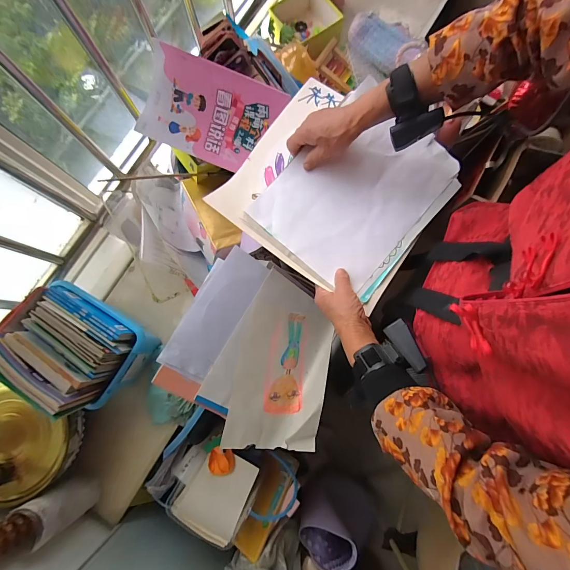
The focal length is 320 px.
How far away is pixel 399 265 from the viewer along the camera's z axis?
51.3 cm

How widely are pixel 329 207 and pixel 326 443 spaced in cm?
100.5

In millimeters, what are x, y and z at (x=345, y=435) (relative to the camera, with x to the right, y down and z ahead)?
(240, 591, 1241)

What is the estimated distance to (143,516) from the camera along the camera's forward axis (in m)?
0.79

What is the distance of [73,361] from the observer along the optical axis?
593 millimetres

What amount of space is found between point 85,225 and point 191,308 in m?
0.38

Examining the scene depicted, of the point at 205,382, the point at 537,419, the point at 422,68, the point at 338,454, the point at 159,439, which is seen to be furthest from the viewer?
the point at 338,454

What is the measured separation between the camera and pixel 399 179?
0.54 metres

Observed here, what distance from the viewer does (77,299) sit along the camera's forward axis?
2.155 ft

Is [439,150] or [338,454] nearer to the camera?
[439,150]

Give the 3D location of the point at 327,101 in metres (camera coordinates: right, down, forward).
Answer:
(0.078, -0.336, 0.575)

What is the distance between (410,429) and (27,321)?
2.276ft

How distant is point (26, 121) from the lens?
2.411 ft

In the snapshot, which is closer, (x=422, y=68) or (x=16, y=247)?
(x=422, y=68)

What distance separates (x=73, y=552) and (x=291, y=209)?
80.1cm

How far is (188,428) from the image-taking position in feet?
2.38

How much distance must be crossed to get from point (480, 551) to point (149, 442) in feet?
2.75

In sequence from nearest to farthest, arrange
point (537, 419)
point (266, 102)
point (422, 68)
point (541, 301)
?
point (541, 301) < point (537, 419) < point (422, 68) < point (266, 102)

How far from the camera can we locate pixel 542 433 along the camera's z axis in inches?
9.10

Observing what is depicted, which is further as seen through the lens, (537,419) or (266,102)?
(266,102)

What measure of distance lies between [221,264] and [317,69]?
2.033ft

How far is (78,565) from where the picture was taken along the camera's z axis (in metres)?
0.61

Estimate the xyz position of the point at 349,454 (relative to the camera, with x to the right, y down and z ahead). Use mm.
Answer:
(247, 649, 1205)
